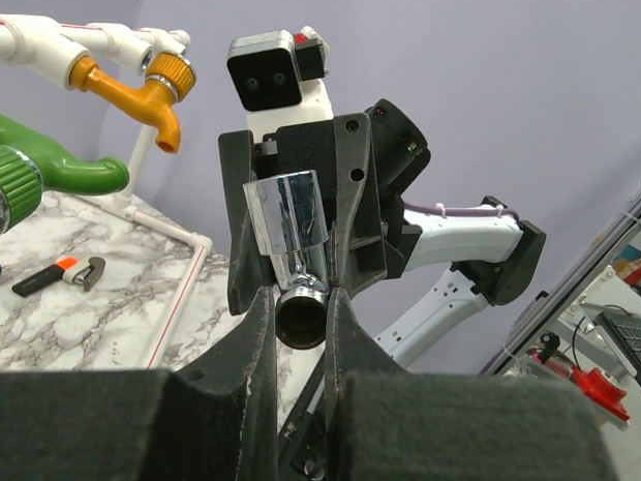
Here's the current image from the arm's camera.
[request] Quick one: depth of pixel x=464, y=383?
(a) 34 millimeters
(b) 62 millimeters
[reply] (a) 34 millimeters
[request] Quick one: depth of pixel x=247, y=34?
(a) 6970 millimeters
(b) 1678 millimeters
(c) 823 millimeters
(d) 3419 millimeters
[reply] (c) 823 millimeters
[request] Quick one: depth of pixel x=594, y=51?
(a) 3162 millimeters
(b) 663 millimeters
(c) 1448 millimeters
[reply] (b) 663 millimeters
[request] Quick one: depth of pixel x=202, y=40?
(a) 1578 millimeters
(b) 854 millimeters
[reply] (b) 854 millimeters
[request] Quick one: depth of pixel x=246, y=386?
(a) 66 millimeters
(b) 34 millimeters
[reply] (a) 66 millimeters
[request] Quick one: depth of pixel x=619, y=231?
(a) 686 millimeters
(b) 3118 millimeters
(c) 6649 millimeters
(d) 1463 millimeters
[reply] (a) 686 millimeters
